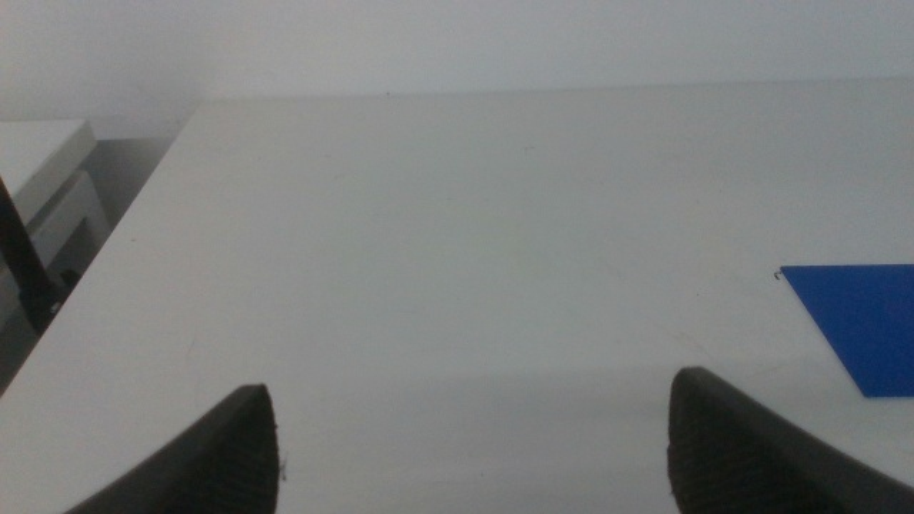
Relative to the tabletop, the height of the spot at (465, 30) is 6.2 cm.
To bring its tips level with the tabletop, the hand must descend 12.9 cm.
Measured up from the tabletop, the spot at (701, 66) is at 2.1 cm.
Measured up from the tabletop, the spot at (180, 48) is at 5.3 cm.
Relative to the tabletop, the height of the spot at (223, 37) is 6.2 cm.
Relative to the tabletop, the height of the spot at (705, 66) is 2.1 cm.
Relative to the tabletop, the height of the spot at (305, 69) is 3.1 cm.
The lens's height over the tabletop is 22.2 cm.
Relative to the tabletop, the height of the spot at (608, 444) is 0.0 cm.
